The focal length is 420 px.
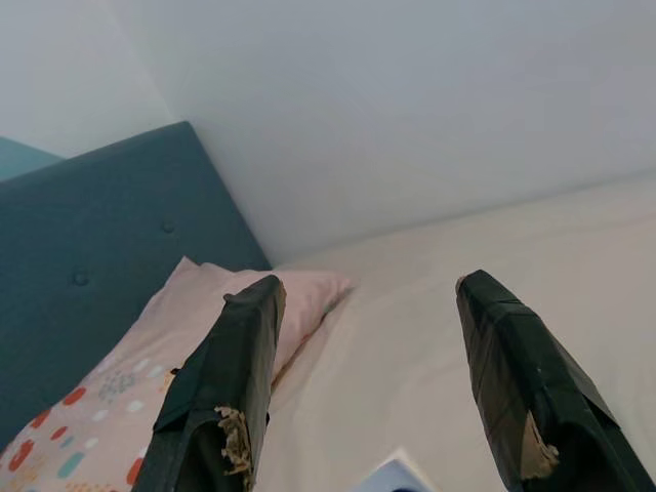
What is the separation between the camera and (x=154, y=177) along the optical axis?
0.94 m

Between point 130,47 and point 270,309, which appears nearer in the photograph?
point 270,309

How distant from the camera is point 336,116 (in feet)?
2.85

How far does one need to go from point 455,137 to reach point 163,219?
0.65m

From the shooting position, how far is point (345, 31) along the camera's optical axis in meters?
0.79

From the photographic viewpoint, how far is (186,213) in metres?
0.98

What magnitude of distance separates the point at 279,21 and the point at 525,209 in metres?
0.60

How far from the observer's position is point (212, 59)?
934mm

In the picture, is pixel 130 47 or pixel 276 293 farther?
pixel 130 47

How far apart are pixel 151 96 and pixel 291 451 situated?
92.1 cm

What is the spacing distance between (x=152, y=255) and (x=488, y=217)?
695 mm

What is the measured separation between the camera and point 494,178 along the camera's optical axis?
0.80 metres

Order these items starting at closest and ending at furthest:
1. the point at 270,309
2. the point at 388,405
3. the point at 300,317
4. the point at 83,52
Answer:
the point at 270,309
the point at 388,405
the point at 300,317
the point at 83,52

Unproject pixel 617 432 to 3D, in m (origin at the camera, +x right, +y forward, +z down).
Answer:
(0.045, 0.064, 0.030)

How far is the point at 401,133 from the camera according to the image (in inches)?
32.65

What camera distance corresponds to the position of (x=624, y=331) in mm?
425

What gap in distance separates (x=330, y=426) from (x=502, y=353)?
18.61 inches

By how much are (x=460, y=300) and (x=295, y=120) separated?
863 millimetres

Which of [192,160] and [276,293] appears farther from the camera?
[192,160]

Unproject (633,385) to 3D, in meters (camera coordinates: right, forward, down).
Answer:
(0.275, 0.369, 0.132)

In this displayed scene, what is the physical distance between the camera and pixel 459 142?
0.80 m

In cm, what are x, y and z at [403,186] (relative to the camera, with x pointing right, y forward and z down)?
(16.0, 87.5, -11.3)

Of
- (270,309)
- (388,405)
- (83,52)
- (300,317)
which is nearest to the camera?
(270,309)
